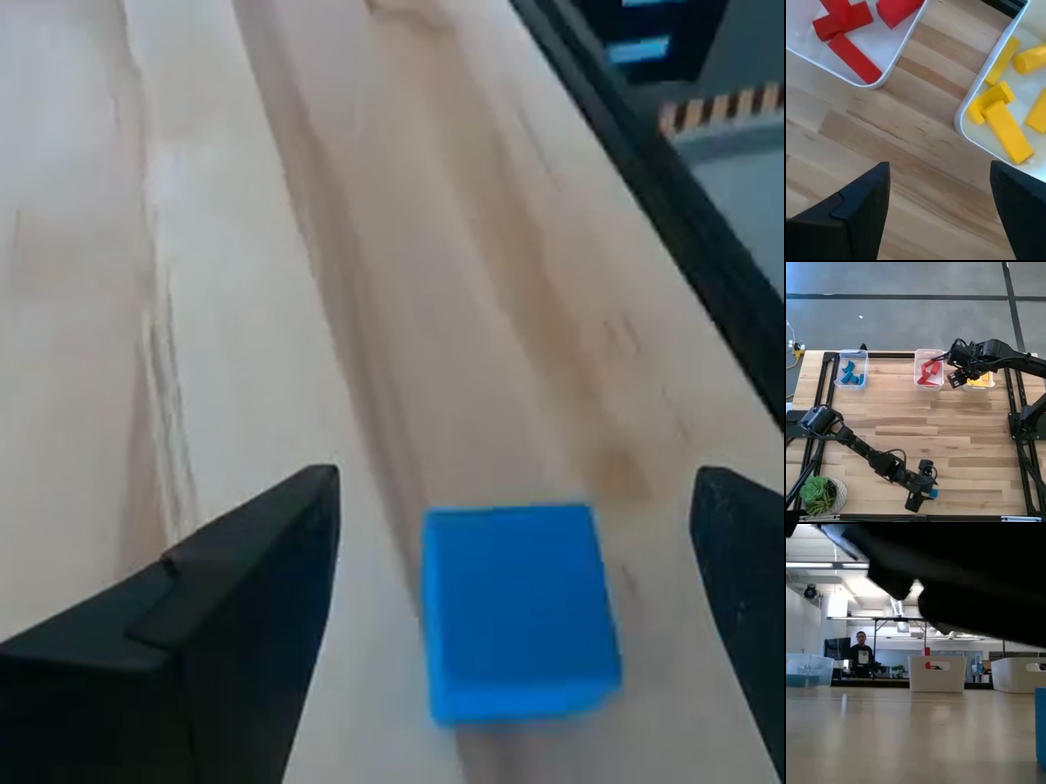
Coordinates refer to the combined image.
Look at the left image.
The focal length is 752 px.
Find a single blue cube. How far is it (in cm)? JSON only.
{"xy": [517, 611], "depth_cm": 11.9}
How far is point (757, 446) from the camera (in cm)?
17.3
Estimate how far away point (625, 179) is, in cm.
22.0
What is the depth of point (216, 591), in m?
0.07
